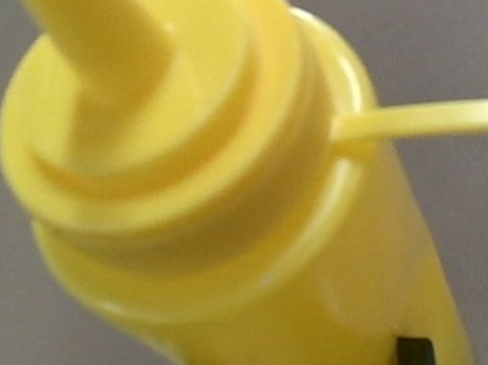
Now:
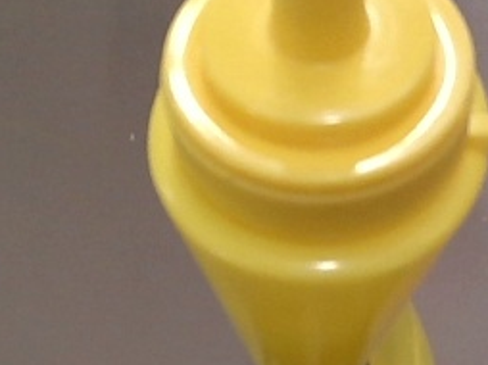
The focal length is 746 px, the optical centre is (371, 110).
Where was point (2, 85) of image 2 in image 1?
hidden
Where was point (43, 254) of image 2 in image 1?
hidden
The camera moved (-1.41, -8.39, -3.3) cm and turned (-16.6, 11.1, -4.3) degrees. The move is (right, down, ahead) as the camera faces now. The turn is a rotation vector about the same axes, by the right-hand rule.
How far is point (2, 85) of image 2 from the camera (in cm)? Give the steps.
Same point in image 1: hidden, so can't triangulate
Estimated depth: about 30.4 cm
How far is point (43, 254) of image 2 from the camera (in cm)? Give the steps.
Same point in image 1: hidden, so can't triangulate
Estimated depth: about 28.2 cm
